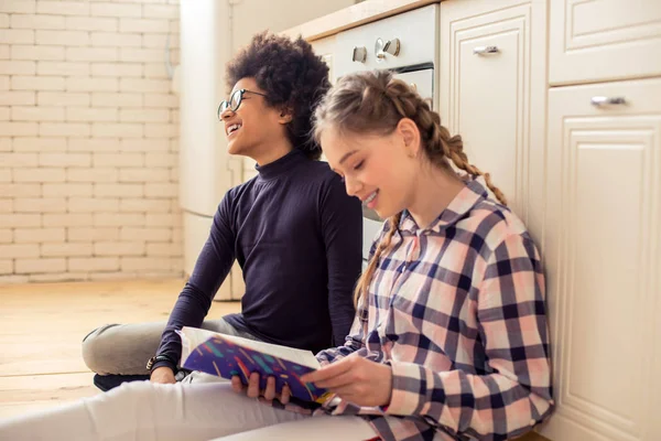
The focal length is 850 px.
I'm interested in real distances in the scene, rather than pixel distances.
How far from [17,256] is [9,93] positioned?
812mm

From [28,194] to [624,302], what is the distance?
350 cm

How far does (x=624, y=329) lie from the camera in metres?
1.45

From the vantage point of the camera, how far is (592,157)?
1.50 meters

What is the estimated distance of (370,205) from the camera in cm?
147

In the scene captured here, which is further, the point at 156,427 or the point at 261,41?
the point at 261,41

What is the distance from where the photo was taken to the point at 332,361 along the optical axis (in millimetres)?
1595

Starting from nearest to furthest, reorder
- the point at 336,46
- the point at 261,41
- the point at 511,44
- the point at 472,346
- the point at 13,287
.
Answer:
the point at 472,346, the point at 511,44, the point at 261,41, the point at 336,46, the point at 13,287

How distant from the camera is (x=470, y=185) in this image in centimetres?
145

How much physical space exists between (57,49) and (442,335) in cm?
343

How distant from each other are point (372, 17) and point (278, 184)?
0.69 metres

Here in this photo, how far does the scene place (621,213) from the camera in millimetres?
1432

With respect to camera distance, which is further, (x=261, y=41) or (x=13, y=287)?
(x=13, y=287)

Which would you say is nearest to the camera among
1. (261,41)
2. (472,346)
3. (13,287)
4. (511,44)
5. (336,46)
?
(472,346)

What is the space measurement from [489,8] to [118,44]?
2879 millimetres

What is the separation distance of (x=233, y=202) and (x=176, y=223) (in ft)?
7.86

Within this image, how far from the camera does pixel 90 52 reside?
14.1 feet

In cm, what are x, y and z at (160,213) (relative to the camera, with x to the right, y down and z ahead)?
(-88, -4, 443)

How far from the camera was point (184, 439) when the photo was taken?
1.41 meters

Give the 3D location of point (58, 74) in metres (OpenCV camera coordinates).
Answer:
(-1.36, -0.73, 4.27)

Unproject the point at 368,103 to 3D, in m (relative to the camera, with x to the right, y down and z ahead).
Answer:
(0.06, -0.20, 1.44)

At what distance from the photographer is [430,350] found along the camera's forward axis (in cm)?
139

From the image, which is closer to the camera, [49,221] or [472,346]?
[472,346]
